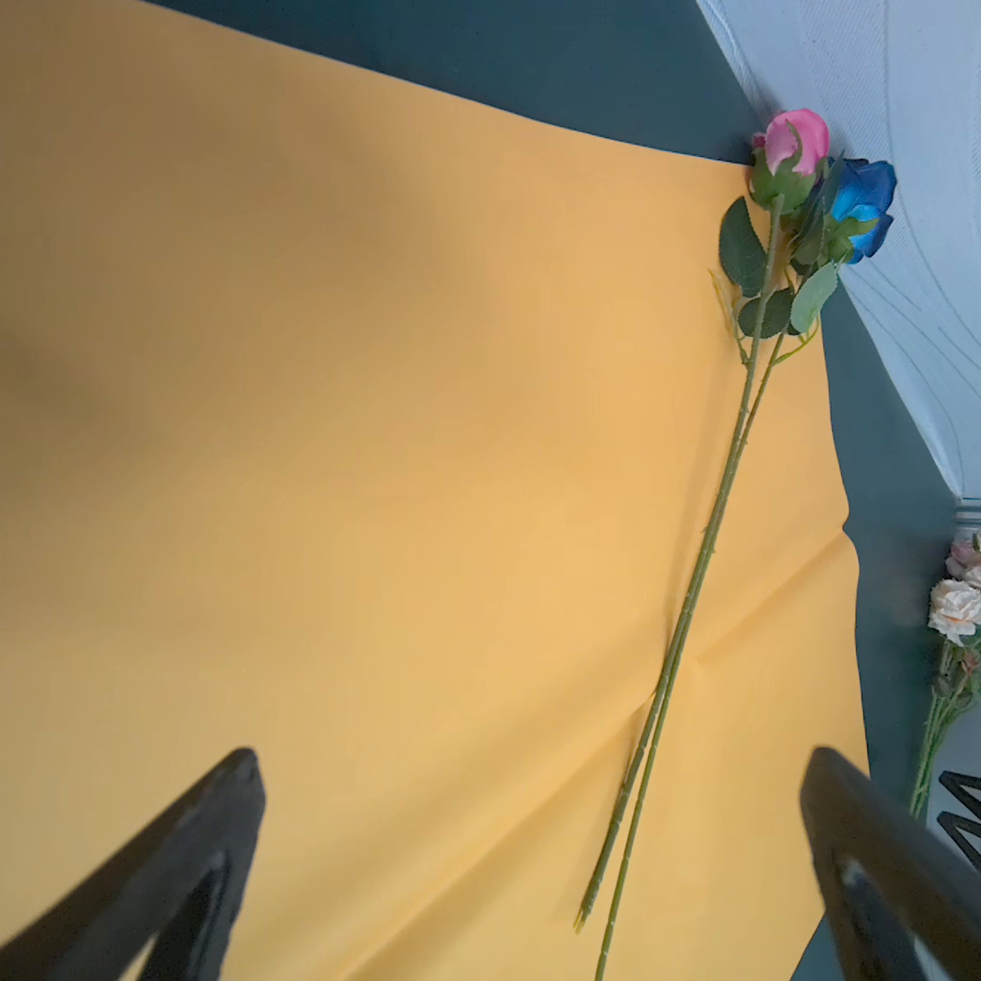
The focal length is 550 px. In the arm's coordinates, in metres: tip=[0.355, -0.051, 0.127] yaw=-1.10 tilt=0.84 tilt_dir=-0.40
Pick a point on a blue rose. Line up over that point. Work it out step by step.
Blue rose: at (863, 197)
Going straight down, the gripper lands at: (297, 648)
Error right in the image ≈ 0.344 m
Error up in the image ≈ 0.235 m
Image right, in the arm's axes = (cos(yaw), sin(yaw)) = (cos(-1.10), sin(-1.10)) = (0.454, -0.891)
Image up, in the arm's axes = (-sin(yaw), cos(yaw)) = (0.891, 0.454)
Move = error right * image right + error up * image up = 0.344 * (0.454, -0.891) + 0.235 * (0.891, 0.454) = (0.366, -0.200) m
New position = tip + move = (0.355, -0.051) + (0.366, -0.200) = (0.721, -0.251) m
Distance to move = sqrt(0.366^2 + (-0.200)^2) = 0.417 m
Already lined up (within 0.02 m)? 0.417 >= 0.02, so no
